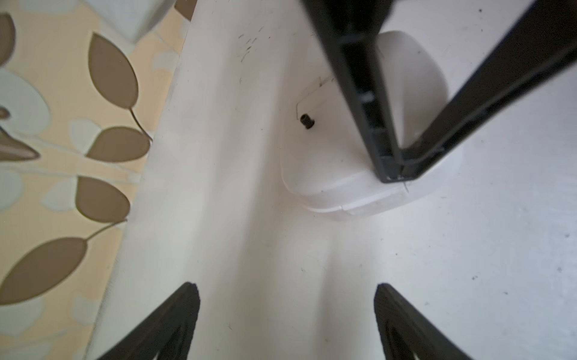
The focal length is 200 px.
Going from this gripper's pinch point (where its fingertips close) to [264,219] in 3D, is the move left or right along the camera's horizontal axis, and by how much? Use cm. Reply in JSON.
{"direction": "left", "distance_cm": 2.5}

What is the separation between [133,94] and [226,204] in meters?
0.321

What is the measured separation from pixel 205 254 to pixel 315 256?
15.2 cm

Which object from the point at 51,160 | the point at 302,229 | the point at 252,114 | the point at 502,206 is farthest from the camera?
the point at 51,160

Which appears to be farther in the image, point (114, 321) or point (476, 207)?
point (114, 321)

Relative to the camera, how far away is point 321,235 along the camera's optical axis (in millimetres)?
187

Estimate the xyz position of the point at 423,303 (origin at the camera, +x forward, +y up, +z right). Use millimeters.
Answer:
(141, -82, 95)

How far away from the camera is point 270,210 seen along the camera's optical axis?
22.1 centimetres

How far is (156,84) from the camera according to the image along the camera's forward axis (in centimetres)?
42.3

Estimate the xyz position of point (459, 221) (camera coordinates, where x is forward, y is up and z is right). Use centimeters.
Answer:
(14.0, -2.8, 12.0)

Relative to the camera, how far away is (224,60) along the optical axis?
1.094ft

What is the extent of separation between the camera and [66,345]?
1.184ft

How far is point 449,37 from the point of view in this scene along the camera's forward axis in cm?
16.7

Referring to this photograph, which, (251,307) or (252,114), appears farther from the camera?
(252,114)

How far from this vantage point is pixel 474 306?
5.04 inches

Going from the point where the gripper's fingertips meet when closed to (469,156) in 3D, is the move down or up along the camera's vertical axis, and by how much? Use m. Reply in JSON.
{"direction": "up", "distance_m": 0.066}

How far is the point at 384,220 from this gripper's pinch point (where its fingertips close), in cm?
10.6

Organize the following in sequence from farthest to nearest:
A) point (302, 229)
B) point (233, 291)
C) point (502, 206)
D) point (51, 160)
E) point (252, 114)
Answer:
point (51, 160) → point (252, 114) → point (233, 291) → point (302, 229) → point (502, 206)

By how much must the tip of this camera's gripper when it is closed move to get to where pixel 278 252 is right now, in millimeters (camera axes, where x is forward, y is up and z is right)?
(111, -20, -9)

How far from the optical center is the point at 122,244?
376mm

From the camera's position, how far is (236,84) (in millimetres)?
302

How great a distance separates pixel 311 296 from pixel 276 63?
0.260 meters

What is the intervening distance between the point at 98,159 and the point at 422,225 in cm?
49.9

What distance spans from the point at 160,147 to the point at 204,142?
13.4cm

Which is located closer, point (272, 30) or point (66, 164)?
point (272, 30)

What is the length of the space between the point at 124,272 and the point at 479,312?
1.546 ft

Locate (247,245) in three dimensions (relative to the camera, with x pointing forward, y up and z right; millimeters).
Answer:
(227, -70, -45)
